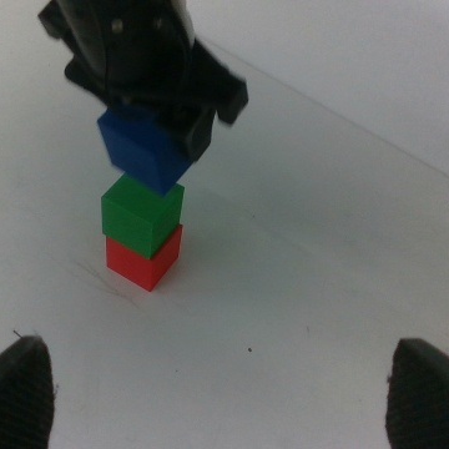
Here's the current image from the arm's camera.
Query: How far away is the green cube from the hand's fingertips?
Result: It's 33.2 cm.
